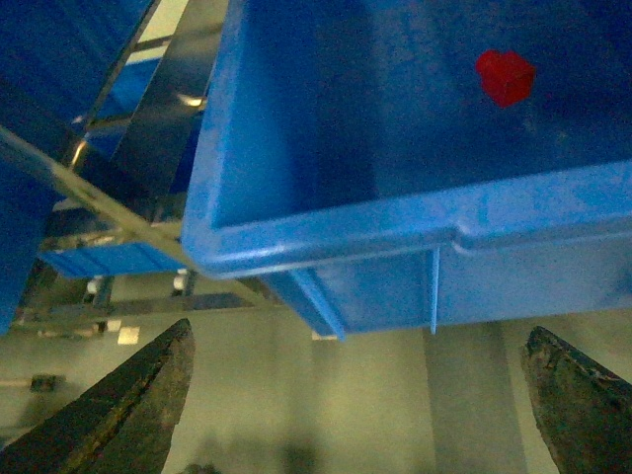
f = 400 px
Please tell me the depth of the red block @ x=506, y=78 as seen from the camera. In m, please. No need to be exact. Around 0.38 m.
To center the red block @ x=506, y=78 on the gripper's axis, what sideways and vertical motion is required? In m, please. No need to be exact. 0.16 m right and 0.02 m up to line up with the red block @ x=506, y=78.
